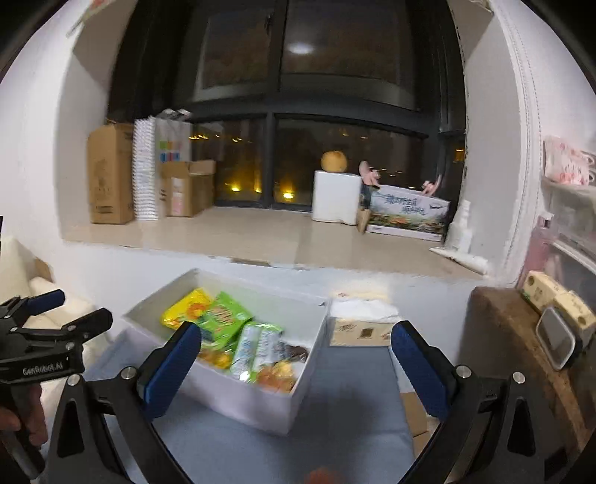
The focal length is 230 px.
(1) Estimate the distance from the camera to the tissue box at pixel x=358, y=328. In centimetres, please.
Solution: 40.6
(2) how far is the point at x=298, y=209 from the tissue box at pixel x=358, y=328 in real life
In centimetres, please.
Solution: 67.1
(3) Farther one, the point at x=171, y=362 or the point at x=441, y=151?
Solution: point at x=441, y=151
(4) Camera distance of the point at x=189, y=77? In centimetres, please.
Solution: 84.7
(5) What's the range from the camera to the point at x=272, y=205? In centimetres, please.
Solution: 99.7
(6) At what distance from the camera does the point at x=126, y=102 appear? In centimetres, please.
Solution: 72.6
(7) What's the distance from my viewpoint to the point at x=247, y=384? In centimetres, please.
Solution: 21.2
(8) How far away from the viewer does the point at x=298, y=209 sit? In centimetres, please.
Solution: 97.6
